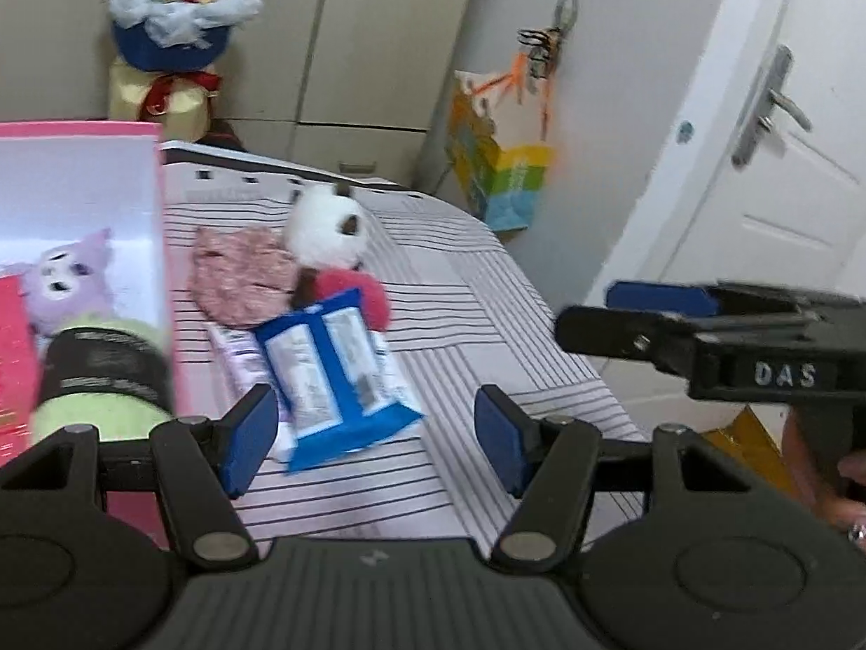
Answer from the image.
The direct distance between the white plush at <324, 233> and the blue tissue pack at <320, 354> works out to 111 mm.
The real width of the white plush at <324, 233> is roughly 64 mm.
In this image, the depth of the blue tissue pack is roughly 335 mm.
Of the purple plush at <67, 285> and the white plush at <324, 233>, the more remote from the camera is the white plush.
